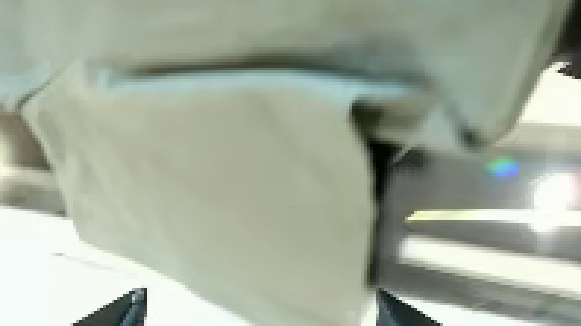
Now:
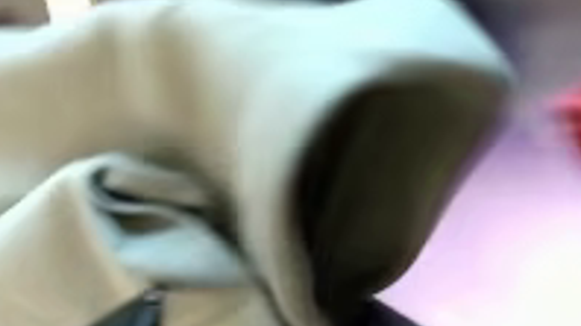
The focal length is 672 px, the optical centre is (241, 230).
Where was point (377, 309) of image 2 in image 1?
on the gripper
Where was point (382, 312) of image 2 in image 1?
on the gripper
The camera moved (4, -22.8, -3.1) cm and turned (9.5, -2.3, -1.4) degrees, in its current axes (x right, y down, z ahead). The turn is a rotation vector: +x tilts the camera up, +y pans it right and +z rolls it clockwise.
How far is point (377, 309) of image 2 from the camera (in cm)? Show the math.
Same point in image 1: it moves with the camera, so can't triangulate
Estimated depth ≈ 15.0 cm
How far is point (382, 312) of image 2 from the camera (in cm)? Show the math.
Same point in image 1: it moves with the camera, so can't triangulate
Estimated depth ≈ 15.1 cm
